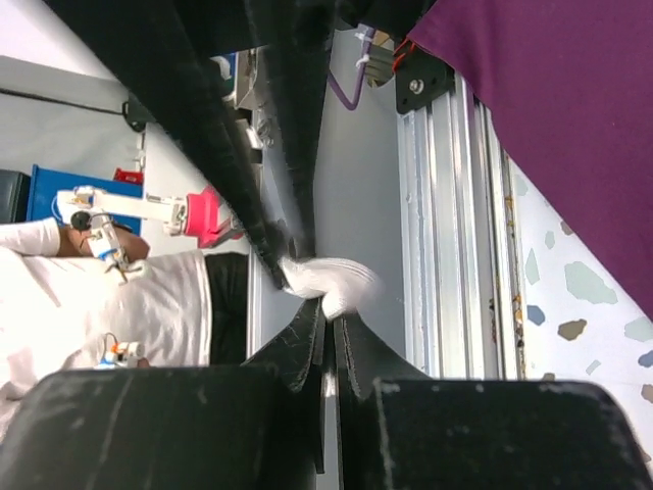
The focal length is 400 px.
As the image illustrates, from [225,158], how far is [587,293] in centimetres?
23.4

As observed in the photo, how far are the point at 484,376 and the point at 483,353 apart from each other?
0.016 meters

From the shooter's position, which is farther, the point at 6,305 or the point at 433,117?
the point at 6,305

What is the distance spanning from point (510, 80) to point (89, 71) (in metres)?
2.695

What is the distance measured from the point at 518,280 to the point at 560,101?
12.2cm

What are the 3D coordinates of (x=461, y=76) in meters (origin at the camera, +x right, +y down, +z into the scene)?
(0.107, -0.148, 0.337)

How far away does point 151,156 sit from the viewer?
2.224 metres

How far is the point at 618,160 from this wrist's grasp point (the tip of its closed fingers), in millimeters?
192

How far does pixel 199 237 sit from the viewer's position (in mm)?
1022

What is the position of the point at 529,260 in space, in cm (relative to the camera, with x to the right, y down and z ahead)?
(13.4, 0.6, 27.5)

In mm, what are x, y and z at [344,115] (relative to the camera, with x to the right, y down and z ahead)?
(12, -175, 519)

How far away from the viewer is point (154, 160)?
87.54 inches

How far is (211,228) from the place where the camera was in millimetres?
969

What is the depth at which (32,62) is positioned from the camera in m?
2.185

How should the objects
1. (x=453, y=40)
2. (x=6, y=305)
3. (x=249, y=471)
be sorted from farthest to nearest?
1. (x=6, y=305)
2. (x=453, y=40)
3. (x=249, y=471)

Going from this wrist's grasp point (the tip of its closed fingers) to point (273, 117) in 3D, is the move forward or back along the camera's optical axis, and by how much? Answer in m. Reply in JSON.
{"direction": "back", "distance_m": 0.061}

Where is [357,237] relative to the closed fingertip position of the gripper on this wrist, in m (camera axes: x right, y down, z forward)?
(0.028, -0.034, 0.322)

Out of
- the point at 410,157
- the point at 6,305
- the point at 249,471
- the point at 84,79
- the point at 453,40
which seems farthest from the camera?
the point at 84,79

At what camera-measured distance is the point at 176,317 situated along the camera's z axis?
1.030 meters

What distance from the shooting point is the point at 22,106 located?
2151 millimetres

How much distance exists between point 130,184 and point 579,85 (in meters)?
2.244

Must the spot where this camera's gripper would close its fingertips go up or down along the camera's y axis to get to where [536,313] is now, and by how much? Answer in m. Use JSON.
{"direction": "down", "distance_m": 0.024}

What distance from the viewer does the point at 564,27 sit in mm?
259

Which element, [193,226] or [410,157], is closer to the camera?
[410,157]

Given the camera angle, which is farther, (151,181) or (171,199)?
(151,181)

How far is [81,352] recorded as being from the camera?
35.22 inches

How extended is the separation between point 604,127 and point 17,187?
2.237m
